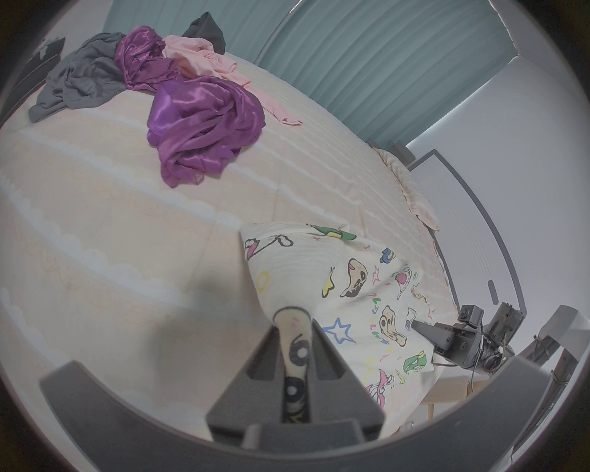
d(the surface at [340, 275], the surface at [393, 135]) - 1898 millimetres
the surface at [362, 253] depth - 166 millimetres
the surface at [332, 90] to the surface at [230, 114] dist - 1378 millimetres
farther from lens, the surface at [166, 325] or the surface at [230, 114] - the surface at [230, 114]
the surface at [359, 213] camera distance - 314 millimetres
camera range to the surface at [340, 275] - 138 millimetres
Euclidean the surface at [362, 253]–the surface at [166, 325] - 184 millimetres
the surface at [332, 90] distance to camera - 987 millimetres
